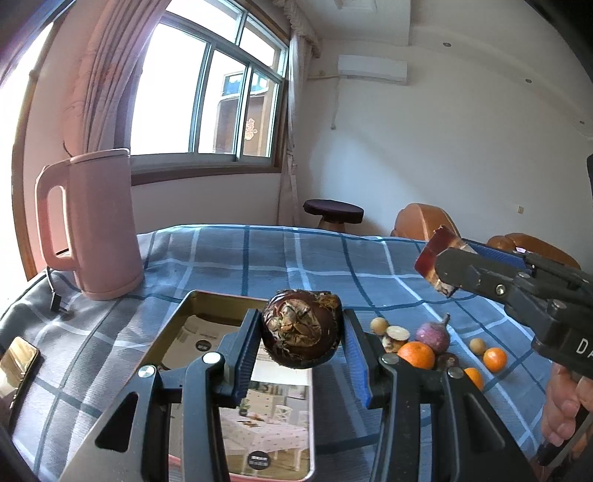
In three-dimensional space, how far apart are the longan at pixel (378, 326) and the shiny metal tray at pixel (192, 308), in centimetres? 24.8 cm
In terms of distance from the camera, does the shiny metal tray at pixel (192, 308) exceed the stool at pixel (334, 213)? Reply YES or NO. NO
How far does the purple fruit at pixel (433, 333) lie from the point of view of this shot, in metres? 0.237 m
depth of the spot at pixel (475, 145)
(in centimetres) 178.2 cm
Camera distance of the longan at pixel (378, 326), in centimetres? 28.7 cm
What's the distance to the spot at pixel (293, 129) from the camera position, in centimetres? 221.7 cm
